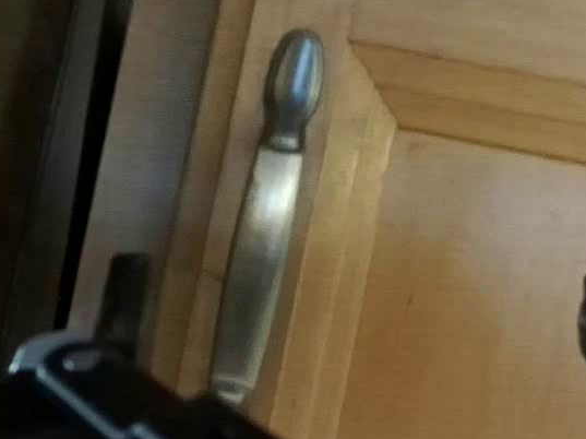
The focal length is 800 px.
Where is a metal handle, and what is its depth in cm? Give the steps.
Location: (298, 60)
Opposite edges: (241, 210), (292, 221)
Apparent size = √((292 − 241)² + (221 − 210)²) = 52 px
True size ≈ 1.3 cm
Depth = focal length × true size / apparent size = 800 × 1.3 / 52 = 20.0 cm
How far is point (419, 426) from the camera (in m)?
0.222
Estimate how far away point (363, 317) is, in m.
0.224
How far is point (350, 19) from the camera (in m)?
0.215
